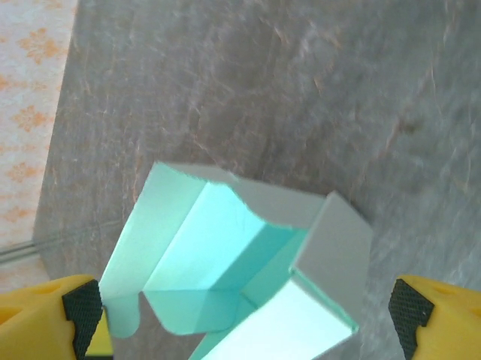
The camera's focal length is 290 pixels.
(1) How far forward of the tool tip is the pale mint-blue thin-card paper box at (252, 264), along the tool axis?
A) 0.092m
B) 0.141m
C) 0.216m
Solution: B
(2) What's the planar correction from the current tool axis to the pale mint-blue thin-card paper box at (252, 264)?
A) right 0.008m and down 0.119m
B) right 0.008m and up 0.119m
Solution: A
